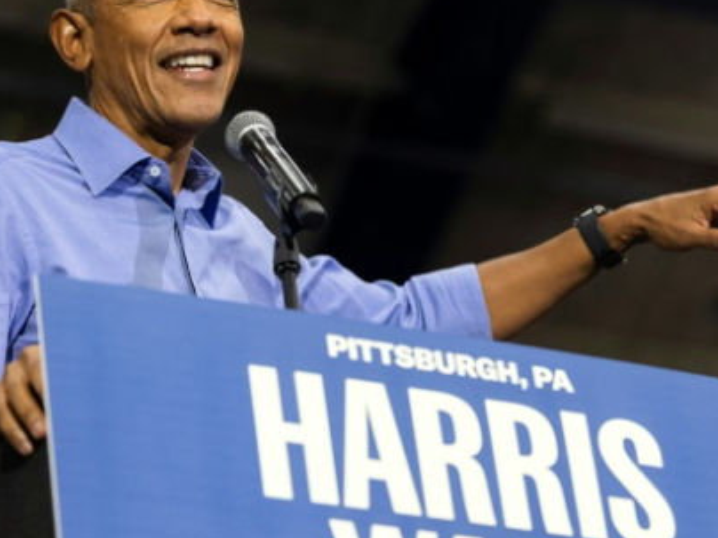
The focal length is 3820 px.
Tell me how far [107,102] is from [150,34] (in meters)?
0.14

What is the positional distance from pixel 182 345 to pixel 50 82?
12564 millimetres

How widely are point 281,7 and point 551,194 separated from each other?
8.49ft

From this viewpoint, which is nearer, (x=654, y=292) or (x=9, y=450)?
(x=9, y=450)

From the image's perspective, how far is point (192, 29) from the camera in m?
3.86

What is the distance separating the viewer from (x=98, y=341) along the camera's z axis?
2573mm

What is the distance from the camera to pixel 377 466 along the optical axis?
267 centimetres

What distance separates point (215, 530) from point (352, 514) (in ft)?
0.43

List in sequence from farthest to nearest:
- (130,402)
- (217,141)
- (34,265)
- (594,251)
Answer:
(217,141) > (594,251) > (34,265) > (130,402)

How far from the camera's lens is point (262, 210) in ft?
51.9

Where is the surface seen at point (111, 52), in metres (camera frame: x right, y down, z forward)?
(-0.26, -0.22, 3.96)

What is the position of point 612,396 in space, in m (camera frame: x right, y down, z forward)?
(0.19, 0.10, 2.91)

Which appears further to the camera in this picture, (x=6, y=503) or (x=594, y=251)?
(x=594, y=251)

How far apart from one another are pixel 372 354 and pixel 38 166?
93 cm

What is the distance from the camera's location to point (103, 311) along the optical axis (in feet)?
8.51

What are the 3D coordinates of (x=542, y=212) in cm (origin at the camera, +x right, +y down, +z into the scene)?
(85, -26, 1766)

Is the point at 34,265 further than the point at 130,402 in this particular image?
Yes

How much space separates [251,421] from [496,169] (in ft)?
43.4

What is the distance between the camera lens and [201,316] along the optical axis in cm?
265

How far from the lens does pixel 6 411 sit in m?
2.64

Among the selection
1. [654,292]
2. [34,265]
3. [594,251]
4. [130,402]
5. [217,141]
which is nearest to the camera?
[130,402]

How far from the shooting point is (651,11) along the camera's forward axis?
606 inches

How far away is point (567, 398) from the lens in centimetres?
288
